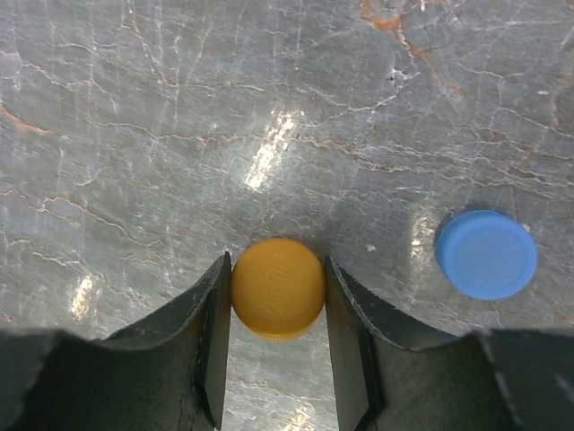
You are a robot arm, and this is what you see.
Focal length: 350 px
### If the blue cap at column 486, row 254 swapped spots with whatever lies at the centre of the frame, would the blue cap at column 486, row 254 head left or right?
left

### To switch this shot from landscape to portrait, suppose you rotate it a quarter turn to the right, clockwise. Would the blue cap at column 486, row 254 then sit above or below the orange cap at column 278, row 287?
below

